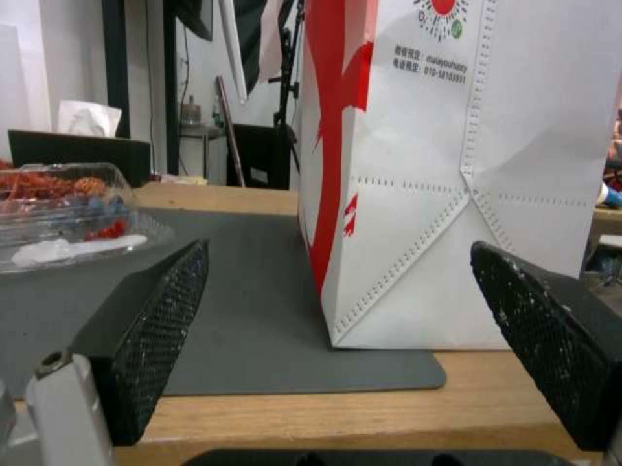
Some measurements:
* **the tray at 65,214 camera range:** 40.0 cm
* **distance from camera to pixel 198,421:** 16.4 cm
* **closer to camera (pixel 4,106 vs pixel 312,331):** pixel 312,331
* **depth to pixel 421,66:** 20.2 cm
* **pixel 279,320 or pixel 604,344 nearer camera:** pixel 604,344
